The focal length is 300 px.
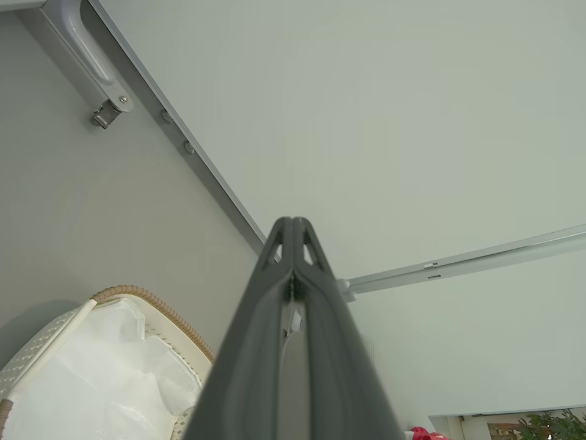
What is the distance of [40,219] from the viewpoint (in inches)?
17.13

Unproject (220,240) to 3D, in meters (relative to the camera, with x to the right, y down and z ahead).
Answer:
(-0.195, 0.055, 0.802)

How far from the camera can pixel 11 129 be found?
1.396ft

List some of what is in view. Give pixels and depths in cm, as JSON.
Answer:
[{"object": "basket", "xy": [39, 366], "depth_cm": 26.1}]

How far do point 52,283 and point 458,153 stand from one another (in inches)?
30.72

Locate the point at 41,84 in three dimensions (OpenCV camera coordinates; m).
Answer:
(-0.438, -0.237, 0.481)

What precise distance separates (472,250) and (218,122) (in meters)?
0.72

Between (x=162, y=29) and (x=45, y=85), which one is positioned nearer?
(x=45, y=85)

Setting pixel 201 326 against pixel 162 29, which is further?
pixel 201 326

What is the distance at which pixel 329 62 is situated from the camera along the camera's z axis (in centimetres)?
55.7

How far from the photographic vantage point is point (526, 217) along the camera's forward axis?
28.09 inches

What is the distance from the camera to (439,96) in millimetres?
569

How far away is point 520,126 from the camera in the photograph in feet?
1.90

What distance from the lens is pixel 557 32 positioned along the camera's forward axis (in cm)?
46.8

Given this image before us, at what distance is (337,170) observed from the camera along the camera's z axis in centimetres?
70.1

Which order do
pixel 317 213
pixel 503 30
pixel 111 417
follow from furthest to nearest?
pixel 317 213
pixel 503 30
pixel 111 417

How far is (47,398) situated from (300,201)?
1.950 ft

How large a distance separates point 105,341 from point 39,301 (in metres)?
0.11
